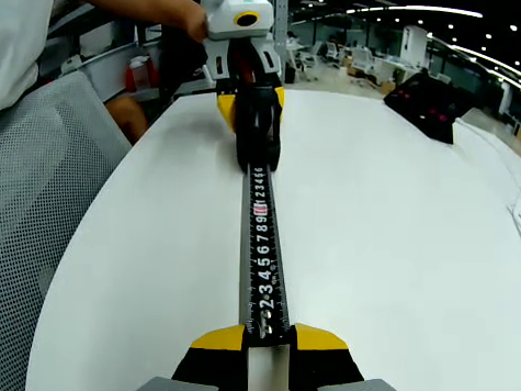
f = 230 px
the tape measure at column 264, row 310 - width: 25 mm
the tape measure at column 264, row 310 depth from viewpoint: 120 mm
